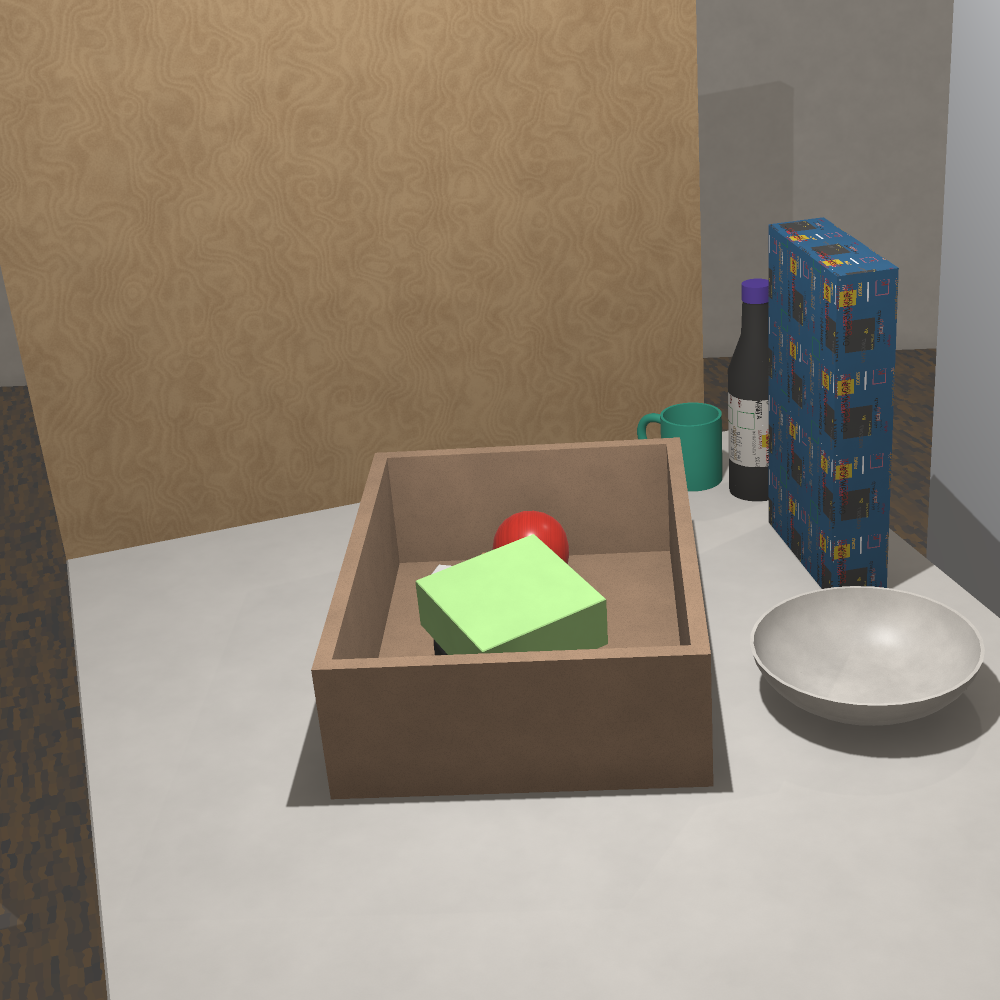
### Which has the lower depth value, the bottle at column 750, row 398 or the box at column 512, row 603?
The box

### Which has the lower depth value, the mug at column 694, row 439 or the spot at pixel column 804, row 798?
The spot at pixel column 804, row 798

### Which has the lower depth value, the spot at pixel column 670, row 439 or the spot at pixel column 713, row 398?
The spot at pixel column 670, row 439

### Which has the lower depth value, the spot at pixel column 143, row 607 or the spot at pixel column 941, row 631?
The spot at pixel column 941, row 631

### Which has the lower depth value, the spot at pixel column 774, row 484 or the spot at pixel column 717, row 887?
The spot at pixel column 717, row 887

### The box at column 512, row 603 is how far from the bottle at column 750, row 398? (in metres) No need to be exact.
~0.5 m

### What distance separates the mug at column 694, row 439 from the spot at pixel column 941, row 631? (in metres) No need to be exact.
~0.4 m

### Straight-line distance, the spot at pixel column 670, row 439 to the spot at pixel column 713, row 398? (in metres) No need to be exact.
~2.8 m

